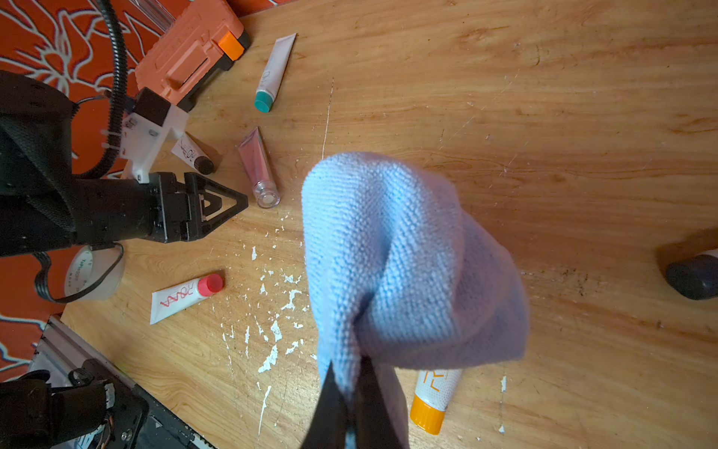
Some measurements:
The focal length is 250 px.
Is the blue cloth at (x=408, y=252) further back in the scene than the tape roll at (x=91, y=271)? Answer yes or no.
no

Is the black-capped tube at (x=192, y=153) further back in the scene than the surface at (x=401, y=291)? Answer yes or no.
yes

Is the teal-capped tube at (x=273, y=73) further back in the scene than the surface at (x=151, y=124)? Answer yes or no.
yes

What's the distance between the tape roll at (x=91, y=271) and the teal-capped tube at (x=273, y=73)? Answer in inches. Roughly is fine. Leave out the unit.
19

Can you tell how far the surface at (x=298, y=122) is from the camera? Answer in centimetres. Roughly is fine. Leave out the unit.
42

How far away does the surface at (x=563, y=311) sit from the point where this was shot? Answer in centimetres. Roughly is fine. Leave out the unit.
22

